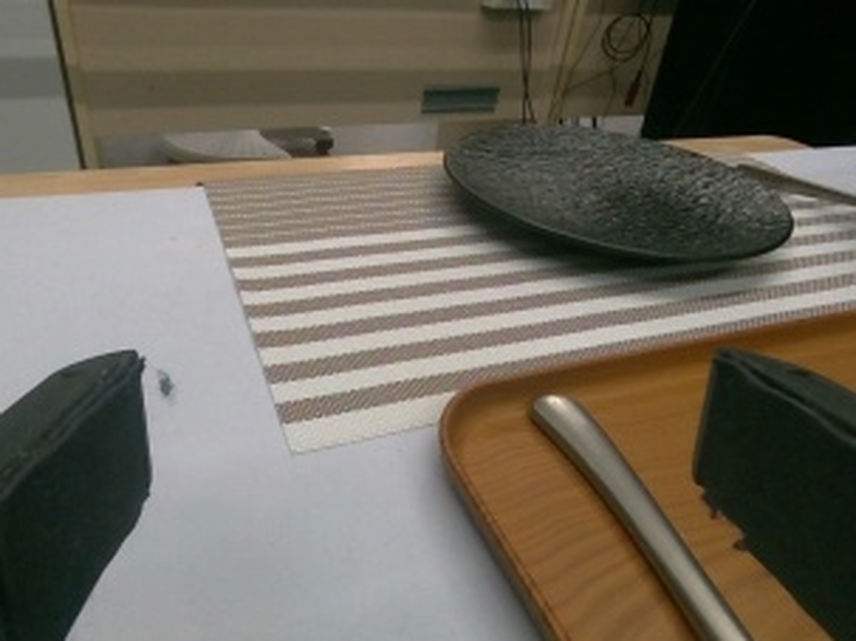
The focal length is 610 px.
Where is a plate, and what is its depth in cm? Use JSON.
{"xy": [620, 193], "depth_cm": 39.7}
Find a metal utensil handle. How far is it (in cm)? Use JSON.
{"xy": [563, 416], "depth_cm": 21.9}
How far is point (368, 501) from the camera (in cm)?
19.3
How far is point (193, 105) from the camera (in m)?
1.344
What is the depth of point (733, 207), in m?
0.373
